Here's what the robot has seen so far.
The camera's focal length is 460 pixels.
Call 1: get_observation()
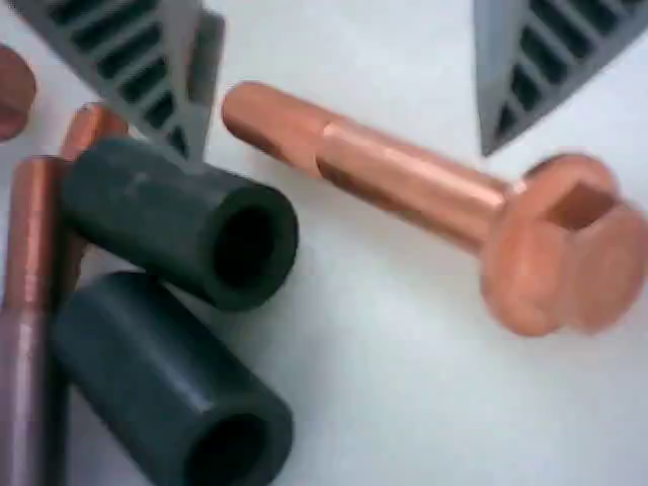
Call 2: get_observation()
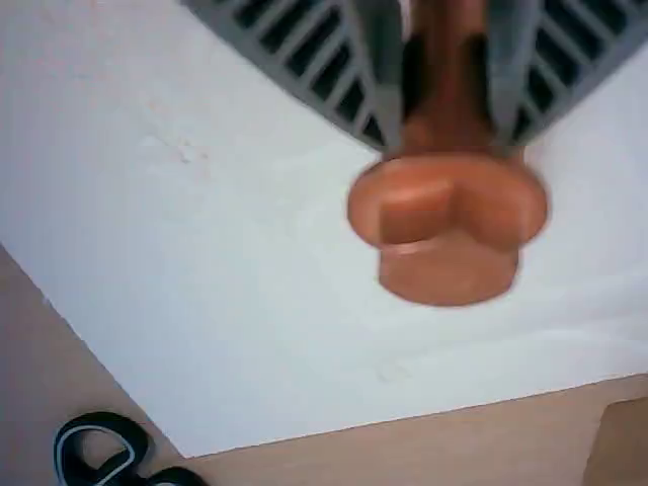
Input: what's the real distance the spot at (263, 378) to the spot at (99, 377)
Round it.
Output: 0.08 metres
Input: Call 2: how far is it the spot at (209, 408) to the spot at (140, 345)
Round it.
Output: 0.05 metres
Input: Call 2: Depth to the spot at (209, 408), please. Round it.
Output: 0.23 metres
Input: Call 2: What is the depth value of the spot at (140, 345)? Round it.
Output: 0.24 metres
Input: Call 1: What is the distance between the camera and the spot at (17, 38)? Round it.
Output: 0.11 metres
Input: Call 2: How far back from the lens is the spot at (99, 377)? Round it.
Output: 0.23 metres
